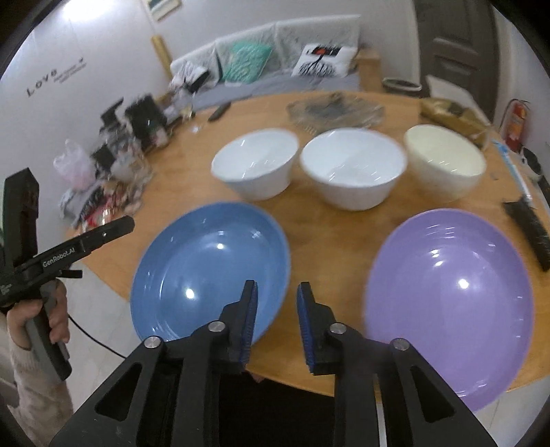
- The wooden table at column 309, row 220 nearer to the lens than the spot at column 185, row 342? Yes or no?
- No
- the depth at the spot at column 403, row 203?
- 22.9 cm
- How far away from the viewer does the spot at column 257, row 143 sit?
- 30.3 cm
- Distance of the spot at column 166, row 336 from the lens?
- 19.3 cm
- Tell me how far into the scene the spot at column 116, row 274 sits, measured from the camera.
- 28.2 cm
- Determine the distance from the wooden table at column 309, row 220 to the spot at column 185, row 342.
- 20.4 cm
